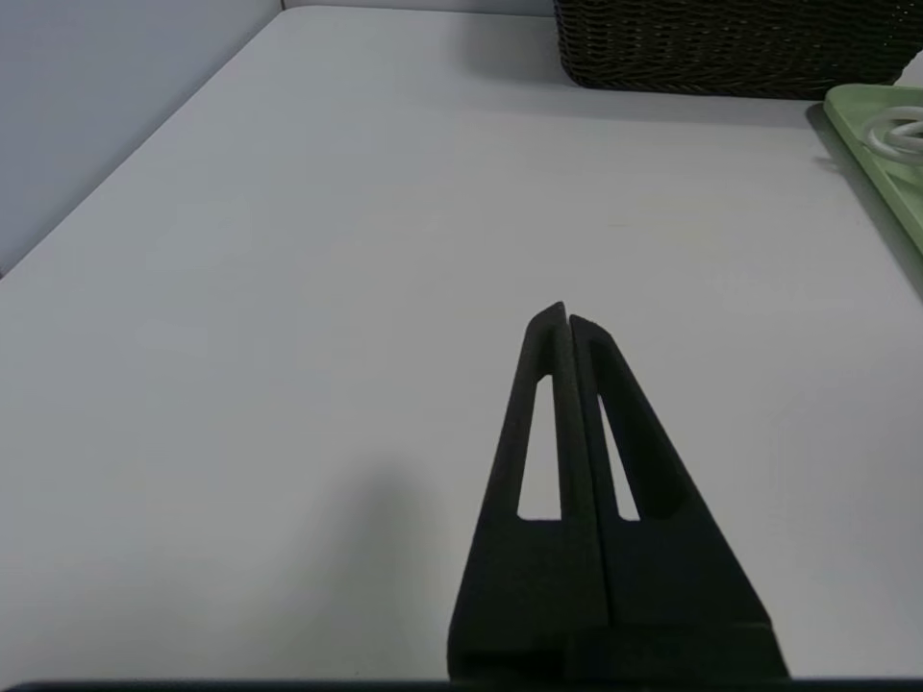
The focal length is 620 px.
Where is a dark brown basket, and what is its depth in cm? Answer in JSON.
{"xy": [778, 49], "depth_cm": 40.7}
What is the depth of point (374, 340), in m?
0.25
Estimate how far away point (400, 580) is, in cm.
18.2
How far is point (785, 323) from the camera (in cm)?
26.9
